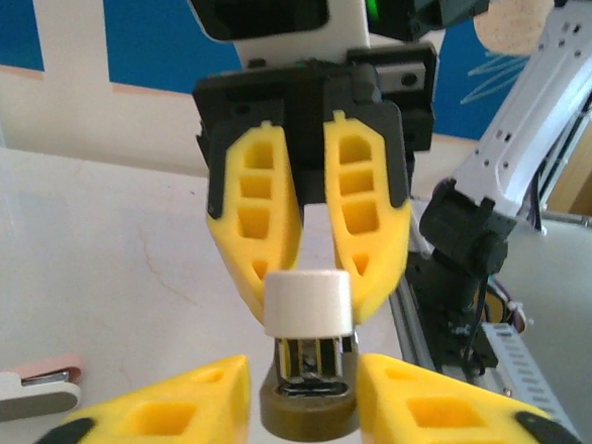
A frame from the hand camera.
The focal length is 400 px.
Prompt: Looking at this photo, what's the depth of the surface at (204,8)? A rough figure will do.
Response: 12 centimeters

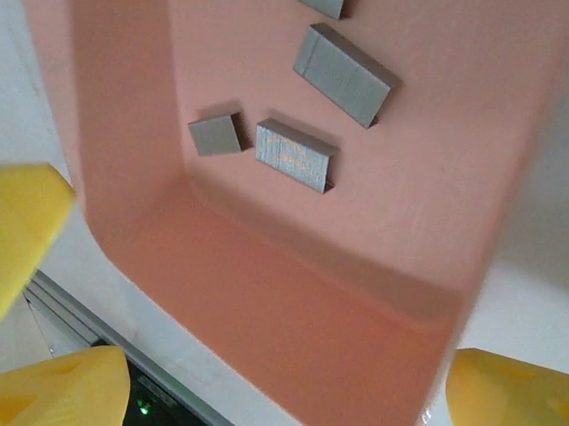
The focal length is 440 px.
Prompt: Looking at this photo, what's the depth of the surface at (294,55)? A rough figure will do.
Response: 12 centimeters

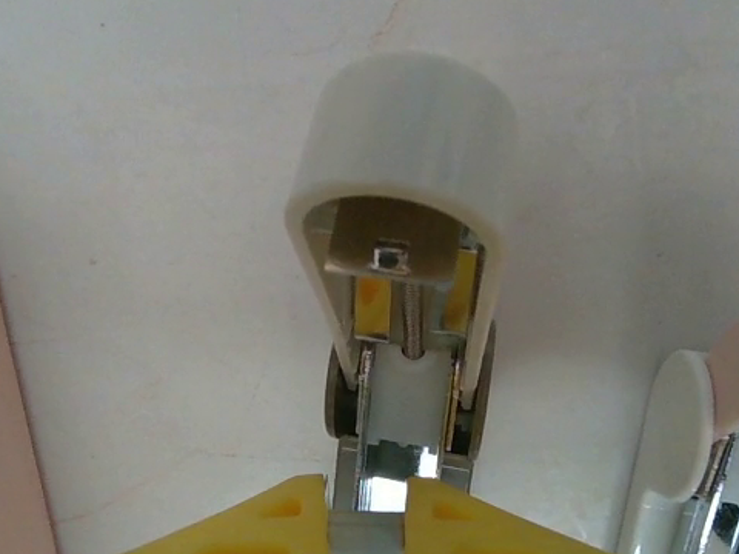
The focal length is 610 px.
Prompt: Looking at this photo, what's the depth of the surface at (225,387)? A rough figure will do.
Response: 13 centimeters

